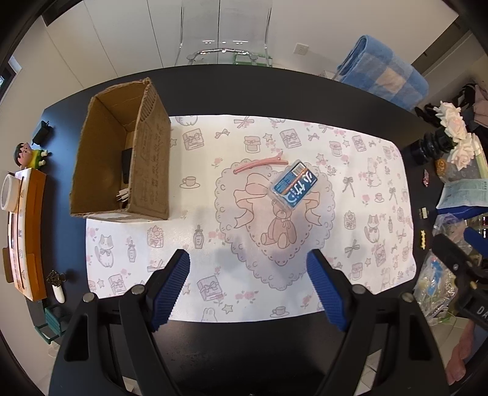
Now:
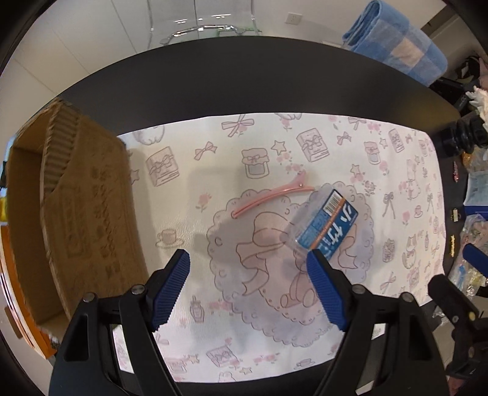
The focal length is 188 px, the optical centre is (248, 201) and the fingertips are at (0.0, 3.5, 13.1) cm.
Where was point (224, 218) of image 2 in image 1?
[228, 173]
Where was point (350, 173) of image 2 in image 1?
[316, 159]
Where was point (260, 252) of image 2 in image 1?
[249, 198]
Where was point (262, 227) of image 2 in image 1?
[252, 182]
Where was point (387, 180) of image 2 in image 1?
[347, 168]
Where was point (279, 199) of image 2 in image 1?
[264, 166]
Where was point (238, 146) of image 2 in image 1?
[243, 134]
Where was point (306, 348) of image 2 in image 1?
[281, 292]
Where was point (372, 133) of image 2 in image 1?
[337, 136]
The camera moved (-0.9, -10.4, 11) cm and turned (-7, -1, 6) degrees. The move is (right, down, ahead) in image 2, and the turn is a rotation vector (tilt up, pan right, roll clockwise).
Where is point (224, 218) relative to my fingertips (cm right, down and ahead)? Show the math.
Same point in image 1: (228, 173)
Lens distortion: small
Without the rotation = (228, 173) rotated by (7, 1, -6) degrees = (227, 151)
Shift in y = 151 - 218 = -67 px
Pixels from centre = 151 - 201 = -50 px
Depth = (focal length * move down - pixels from centre * move ahead) / shift = (188 * (-10.4) - (-50) * 11) / (-67) = (-1955.2 - (-550)) / (-67) = -1405.2 / (-67) = 21.0 cm
Right of the camera = (x - centre x) * depth / focal length = (224 - 248) * 21.0 / 188 = -2.7 cm
Down from the camera = (y - centre y) * depth / focal length = (218 - 201) * 21.0 / 188 = 1.9 cm
From the fingertips = (right, down, depth) - fingertips = (-2.7, 1.9, 21.0) - (0.0, 3.5, 13.1) = (-2.7, -1.6, 7.9) cm
Would closing now pinch that exact spot? no
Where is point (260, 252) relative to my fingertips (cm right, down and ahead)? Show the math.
Same point in image 1: (249, 198)
Lens distortion: small
Without the rotation = (249, 198) rotated by (7, 1, -6) degrees = (251, 175)
Shift in y = 175 - 252 = -77 px
Pixels from centre = 175 - 201 = -26 px
Depth = (focal length * move down - pixels from centre * move ahead) / shift = (188 * (-10.4) - (-26) * 11) / (-77) = (-1955.2 - (-286)) / (-77) = -1669.2 / (-77) = 21.7 cm
Right of the camera: about 1.5 cm
Down from the camera: about 6.0 cm
From the fingertips = (right, down, depth) - fingertips = (1.5, 6.0, 21.7) - (0.0, 3.5, 13.1) = (1.5, 2.5, 8.6) cm
Would closing now pinch that exact spot? no
